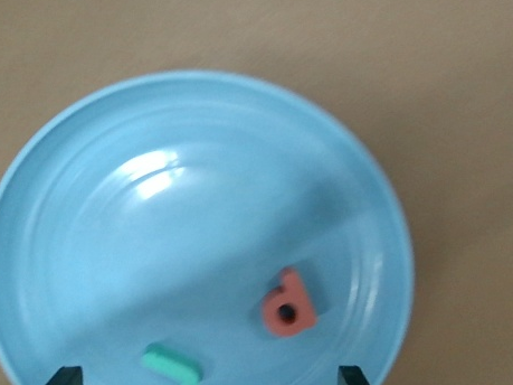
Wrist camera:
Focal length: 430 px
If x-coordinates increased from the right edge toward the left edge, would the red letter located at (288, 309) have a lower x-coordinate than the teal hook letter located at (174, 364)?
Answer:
Yes
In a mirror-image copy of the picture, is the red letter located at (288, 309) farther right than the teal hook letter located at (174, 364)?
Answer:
No
